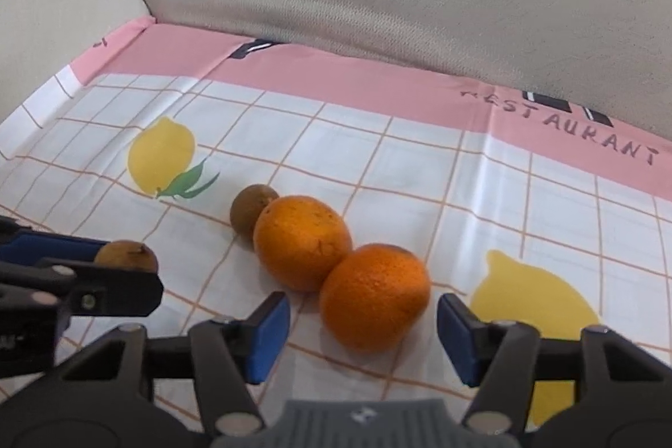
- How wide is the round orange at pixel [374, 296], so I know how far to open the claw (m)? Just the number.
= 0.038
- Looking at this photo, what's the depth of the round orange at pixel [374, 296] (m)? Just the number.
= 0.159
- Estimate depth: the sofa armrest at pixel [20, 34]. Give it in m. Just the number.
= 0.340
